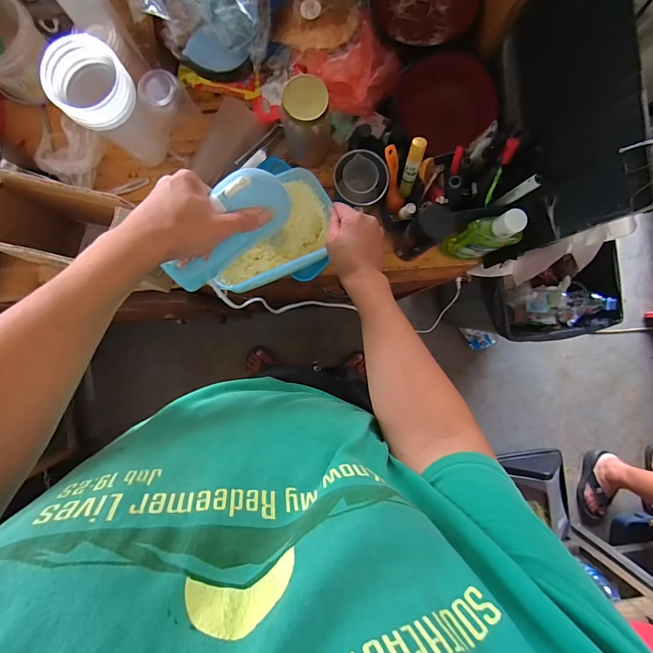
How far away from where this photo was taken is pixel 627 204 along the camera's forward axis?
35.5 centimetres

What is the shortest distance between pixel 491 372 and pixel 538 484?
439 millimetres

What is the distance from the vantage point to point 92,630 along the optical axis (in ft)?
0.51

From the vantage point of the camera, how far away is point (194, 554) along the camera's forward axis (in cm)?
20.1

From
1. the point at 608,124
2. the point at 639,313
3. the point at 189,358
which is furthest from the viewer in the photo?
the point at 639,313

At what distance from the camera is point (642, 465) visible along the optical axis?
4.941 feet

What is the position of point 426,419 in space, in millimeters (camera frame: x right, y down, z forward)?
(100, 94, 359)

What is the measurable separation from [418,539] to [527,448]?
5.082 ft

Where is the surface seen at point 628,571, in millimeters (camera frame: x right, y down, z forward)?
(994, 808, 1176)

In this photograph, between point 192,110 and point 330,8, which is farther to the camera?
point 192,110

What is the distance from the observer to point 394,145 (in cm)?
53.2

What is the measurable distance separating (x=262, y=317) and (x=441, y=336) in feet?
2.44

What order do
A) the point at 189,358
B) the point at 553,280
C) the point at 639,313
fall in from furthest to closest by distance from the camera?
1. the point at 639,313
2. the point at 189,358
3. the point at 553,280

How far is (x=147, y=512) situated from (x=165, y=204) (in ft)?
0.84

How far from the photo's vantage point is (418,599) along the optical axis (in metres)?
0.17

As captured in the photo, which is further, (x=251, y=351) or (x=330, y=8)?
(x=251, y=351)

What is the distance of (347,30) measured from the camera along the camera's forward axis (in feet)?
1.77

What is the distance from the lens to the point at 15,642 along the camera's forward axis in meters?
0.15

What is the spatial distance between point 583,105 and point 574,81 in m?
0.03

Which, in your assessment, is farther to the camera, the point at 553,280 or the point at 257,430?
the point at 553,280

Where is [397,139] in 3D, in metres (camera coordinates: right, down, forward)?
(0.105, -0.277, 0.529)

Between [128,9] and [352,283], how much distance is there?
416 millimetres

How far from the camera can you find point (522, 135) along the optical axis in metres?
0.49
